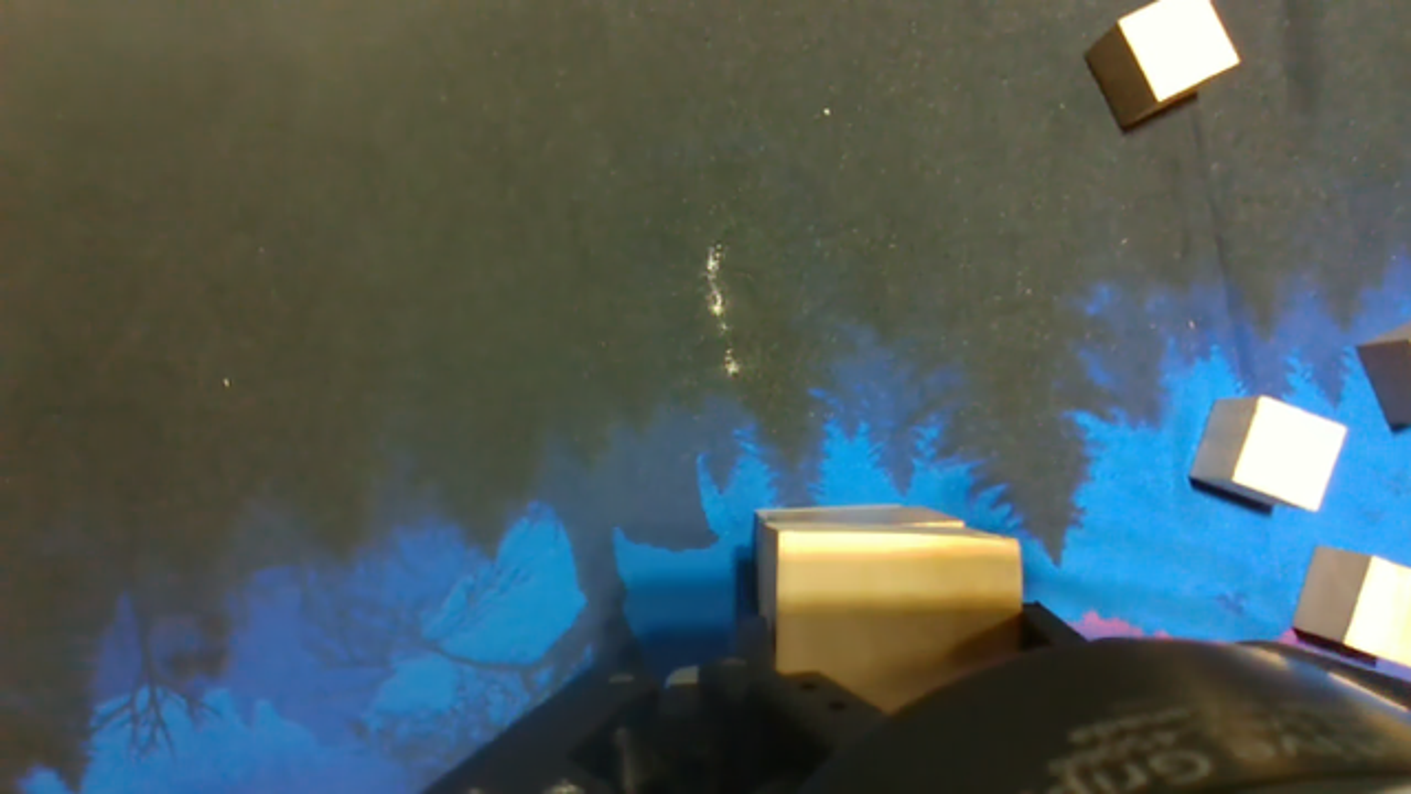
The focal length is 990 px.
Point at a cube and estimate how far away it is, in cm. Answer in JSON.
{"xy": [1354, 603], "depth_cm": 32.3}
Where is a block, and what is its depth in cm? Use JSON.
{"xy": [1271, 444], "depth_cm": 32.1}
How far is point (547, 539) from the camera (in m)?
0.343
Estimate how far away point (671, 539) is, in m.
0.344
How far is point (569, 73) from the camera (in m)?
0.349
